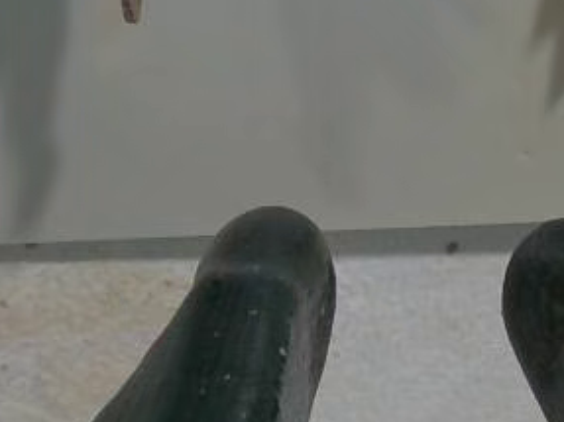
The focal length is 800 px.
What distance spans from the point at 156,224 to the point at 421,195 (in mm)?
71

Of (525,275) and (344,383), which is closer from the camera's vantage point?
(525,275)

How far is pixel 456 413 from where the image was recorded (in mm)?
251

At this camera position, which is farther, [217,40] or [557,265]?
[217,40]

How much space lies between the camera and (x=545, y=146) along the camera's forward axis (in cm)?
22.1

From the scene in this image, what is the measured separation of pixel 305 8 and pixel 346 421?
12.4 centimetres

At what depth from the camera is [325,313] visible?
0.097 metres

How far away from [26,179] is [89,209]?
0.016m

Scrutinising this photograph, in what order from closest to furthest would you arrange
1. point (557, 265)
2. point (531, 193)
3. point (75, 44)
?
1. point (557, 265)
2. point (75, 44)
3. point (531, 193)

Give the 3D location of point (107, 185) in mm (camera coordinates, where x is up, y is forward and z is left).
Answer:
(6, 196, 41)

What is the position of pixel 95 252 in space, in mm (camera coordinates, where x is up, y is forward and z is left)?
(-10, 204, 46)

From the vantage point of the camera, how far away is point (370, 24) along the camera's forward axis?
0.199 m

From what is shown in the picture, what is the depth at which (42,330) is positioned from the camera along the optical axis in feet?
0.697

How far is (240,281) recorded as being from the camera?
0.078m

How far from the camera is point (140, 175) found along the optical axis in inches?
7.74

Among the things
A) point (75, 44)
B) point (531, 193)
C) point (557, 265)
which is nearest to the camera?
point (557, 265)

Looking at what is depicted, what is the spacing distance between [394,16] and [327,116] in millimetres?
31

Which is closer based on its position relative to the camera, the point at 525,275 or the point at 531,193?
the point at 525,275

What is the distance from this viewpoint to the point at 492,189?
22.1 centimetres

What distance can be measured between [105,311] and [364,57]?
9.3 centimetres

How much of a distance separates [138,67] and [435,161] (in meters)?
0.082

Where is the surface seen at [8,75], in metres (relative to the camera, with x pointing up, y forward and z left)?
(0.030, 0.181, 0.059)

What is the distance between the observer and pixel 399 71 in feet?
0.674
